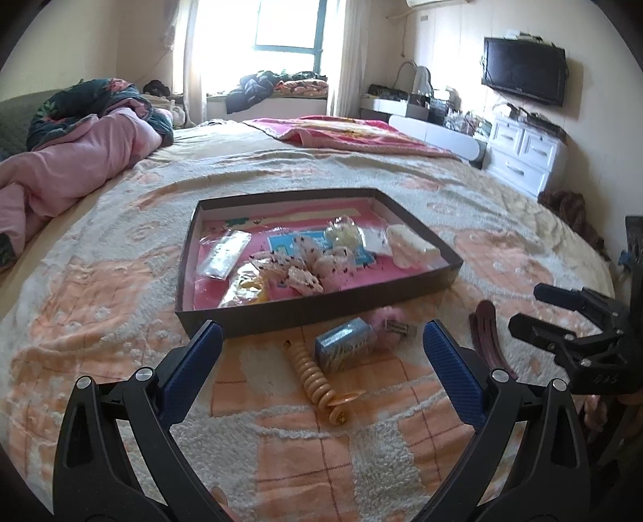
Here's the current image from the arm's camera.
Camera distance of the dark box at column 305, row 309? approx. 20.3 centimetres
Compute the depth of the glittery blue clip at column 345, row 347 in camera coordinates. approx. 16.8 centimetres
Could you estimate how far the point at column 275, row 131 is from the camera? approx. 100.1 centimetres
